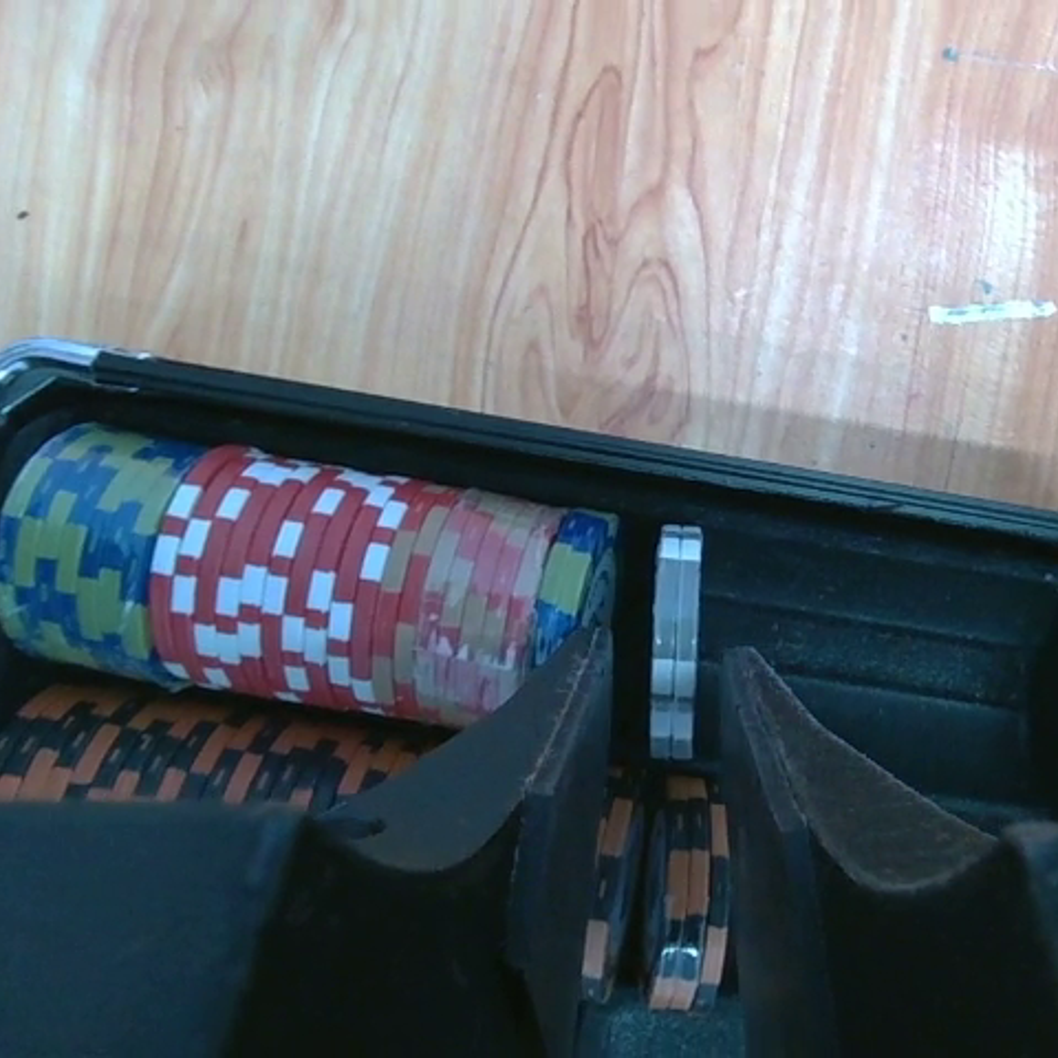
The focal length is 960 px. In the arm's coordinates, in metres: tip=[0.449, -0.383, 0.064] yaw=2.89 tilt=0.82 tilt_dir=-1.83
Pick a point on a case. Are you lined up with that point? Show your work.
Case: at (975, 627)
Where the gripper would land, going straight down: (660, 653)
Offset right in the image ≈ 0.059 m
Offset up in the image ≈ 0.002 m
Image right, in the arm's axes = (cos(yaw), sin(yaw)) = (cos(2.89), sin(2.89)) = (-0.969, 0.249)
Image up, in the arm's axes = (-sin(yaw), cos(yaw)) = (-0.249, -0.969)
Move = offset right · image right + offset up · image up = 0.059 · (-0.969, 0.249) + 0.002 · (-0.249, -0.969) = (-0.058, 0.013) m
Goal = tip + move = (0.449, -0.383) + (-0.058, 0.013) = (0.391, -0.370) m
Length of the move = √((-0.058)² + 0.013²) = 0.059 m
Lined up (within 0.02 m)? 0.059 ≥ 0.02, so no
